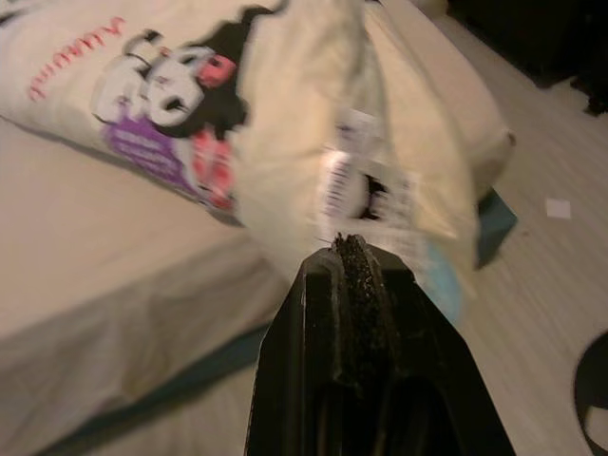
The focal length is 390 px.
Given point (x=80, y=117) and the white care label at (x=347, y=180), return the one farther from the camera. point (x=80, y=117)
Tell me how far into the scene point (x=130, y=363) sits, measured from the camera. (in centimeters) 51.8 centimeters
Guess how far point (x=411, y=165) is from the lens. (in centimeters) 36.7 centimeters
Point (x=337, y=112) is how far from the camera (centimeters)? 29.8 centimeters
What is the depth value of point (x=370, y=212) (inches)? 11.9 inches
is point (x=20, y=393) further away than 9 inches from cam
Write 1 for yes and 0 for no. 1
